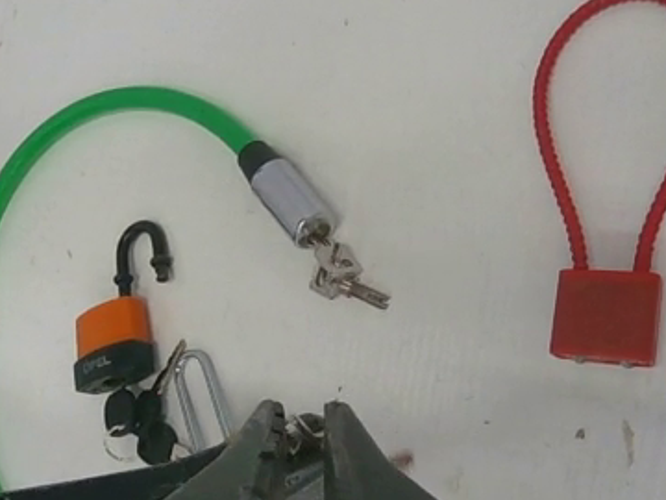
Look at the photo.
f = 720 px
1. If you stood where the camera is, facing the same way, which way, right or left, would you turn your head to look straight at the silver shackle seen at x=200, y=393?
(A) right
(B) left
(B)
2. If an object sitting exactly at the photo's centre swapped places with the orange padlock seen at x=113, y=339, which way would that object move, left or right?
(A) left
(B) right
(A)
